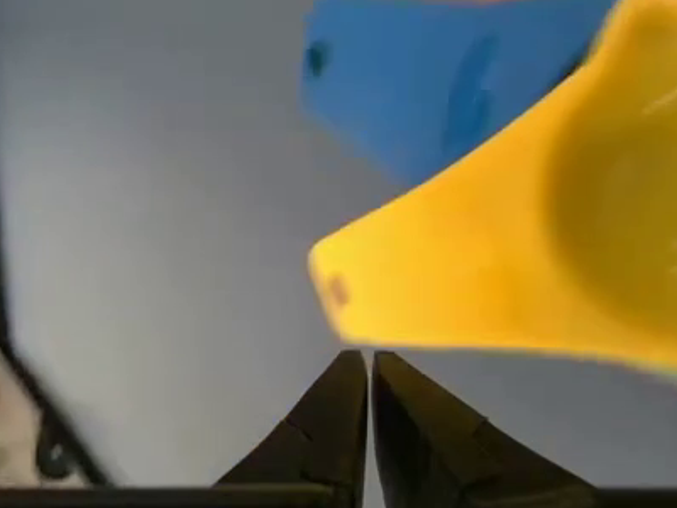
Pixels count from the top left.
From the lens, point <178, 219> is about 32 cm away.
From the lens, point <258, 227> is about 28 cm away.
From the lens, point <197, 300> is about 33 cm away.
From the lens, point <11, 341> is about 65 cm away.
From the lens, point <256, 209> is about 27 cm away.
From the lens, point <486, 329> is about 13 cm away.
